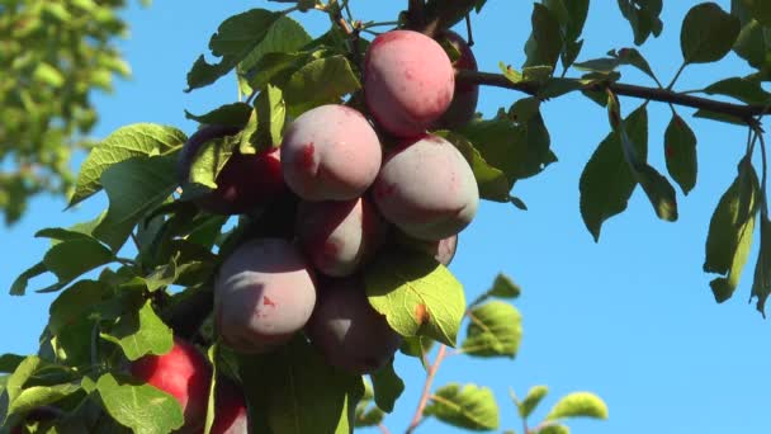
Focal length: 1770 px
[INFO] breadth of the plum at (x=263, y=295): 4.7 cm
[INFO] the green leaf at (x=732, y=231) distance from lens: 78.2 cm
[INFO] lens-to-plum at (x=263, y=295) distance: 69.1 cm
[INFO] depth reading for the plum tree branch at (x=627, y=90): 74.9 cm
